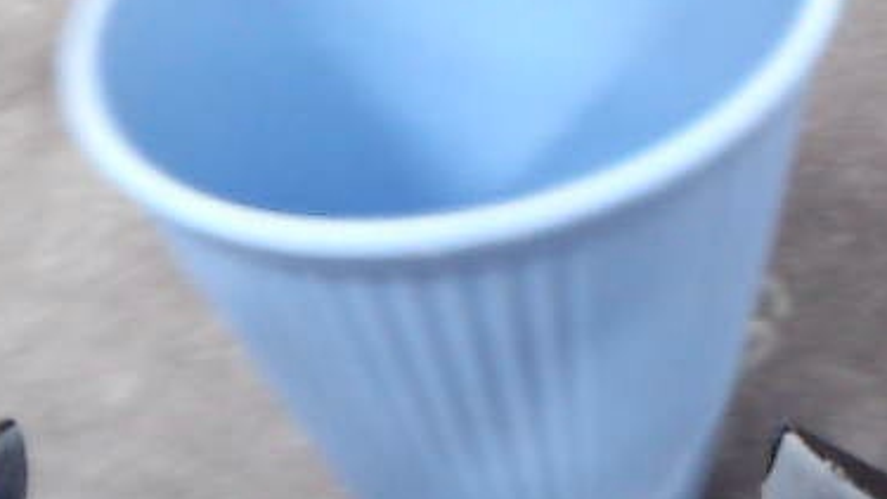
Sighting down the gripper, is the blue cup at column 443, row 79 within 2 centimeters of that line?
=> no
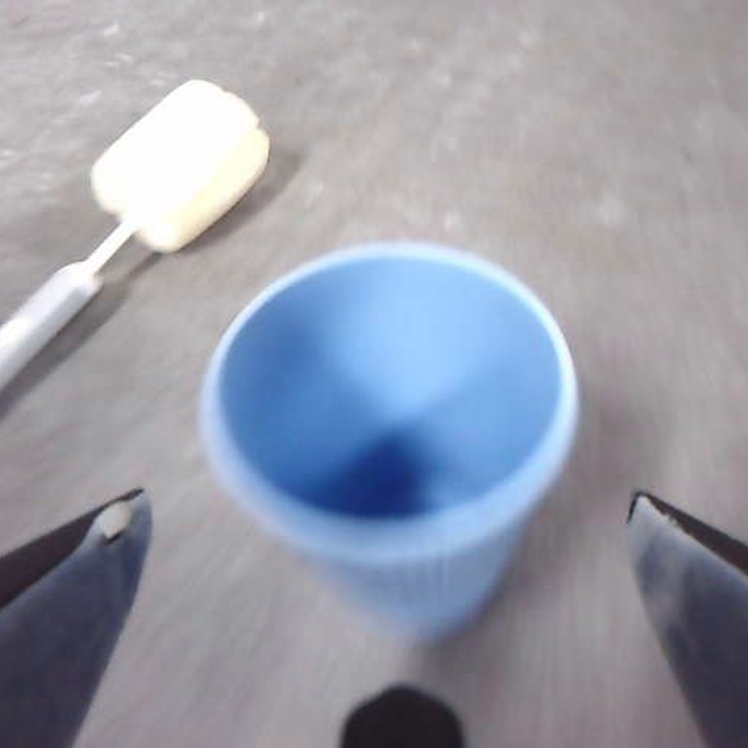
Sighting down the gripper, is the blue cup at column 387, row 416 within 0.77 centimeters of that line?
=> no
